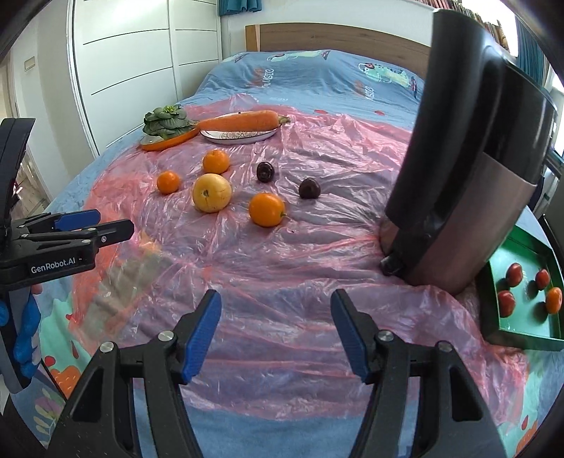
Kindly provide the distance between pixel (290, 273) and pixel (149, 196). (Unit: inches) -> 9.7 inches
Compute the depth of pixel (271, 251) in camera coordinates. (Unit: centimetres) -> 22.5 centimetres
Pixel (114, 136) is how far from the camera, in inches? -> 31.4 inches
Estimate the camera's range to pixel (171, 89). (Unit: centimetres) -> 104.5 centimetres
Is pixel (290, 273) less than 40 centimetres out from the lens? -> yes
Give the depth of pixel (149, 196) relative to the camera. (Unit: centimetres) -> 29.2 centimetres
